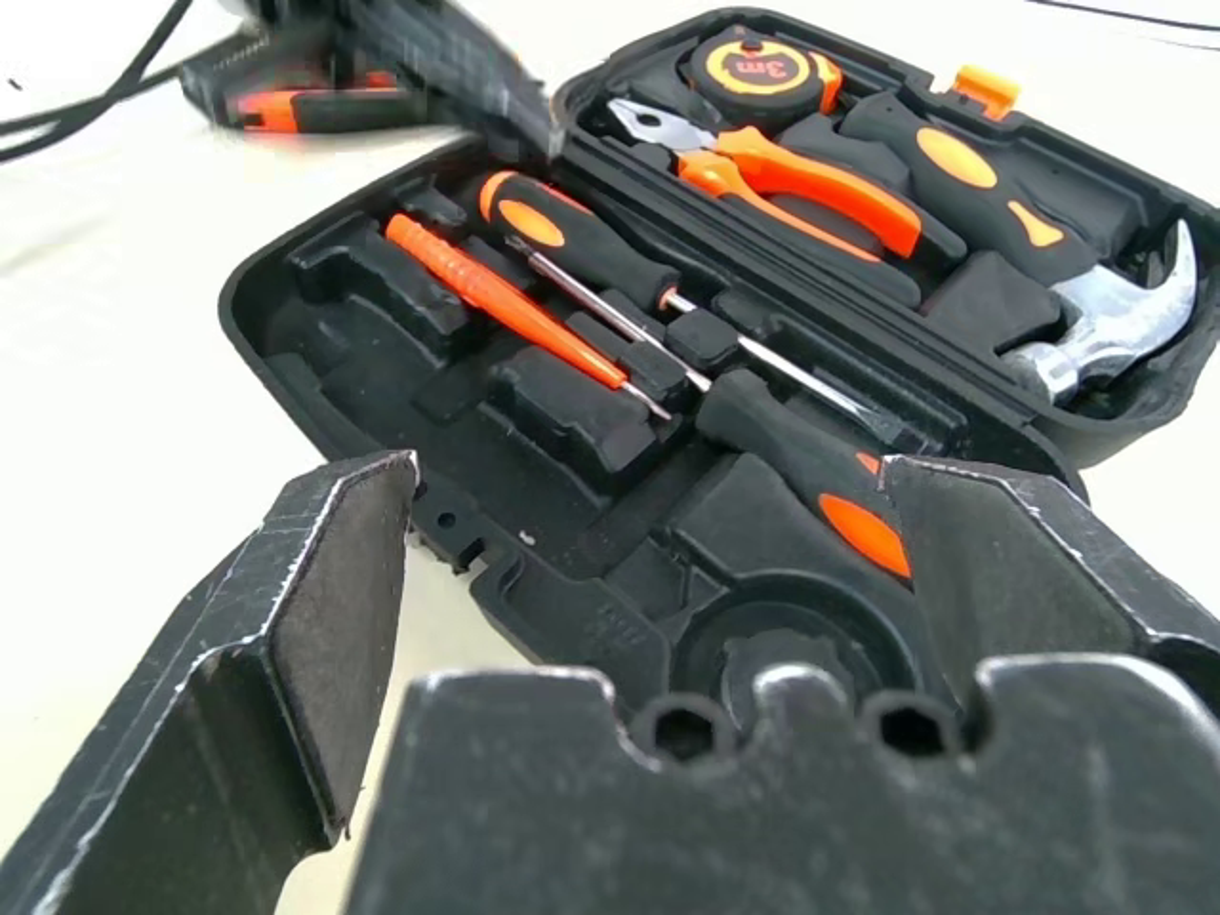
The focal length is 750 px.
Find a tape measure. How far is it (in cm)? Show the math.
Position in the image: (765, 81)
Edges: (692, 56), (831, 107)
Apparent size = sqrt((831 - 692)^2 + (107 - 56)^2) = 148 px
Physical size ≈ 6.5 cm
Distance = focal length * physical size / apparent size = 750 * 6.5 / 148 = 32.9 cm
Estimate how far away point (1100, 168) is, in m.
0.288
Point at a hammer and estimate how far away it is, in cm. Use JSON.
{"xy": [1119, 319], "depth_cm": 24.5}
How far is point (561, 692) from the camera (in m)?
0.052
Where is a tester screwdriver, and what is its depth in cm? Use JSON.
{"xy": [485, 290], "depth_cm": 24.8}
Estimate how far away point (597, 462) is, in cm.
21.6
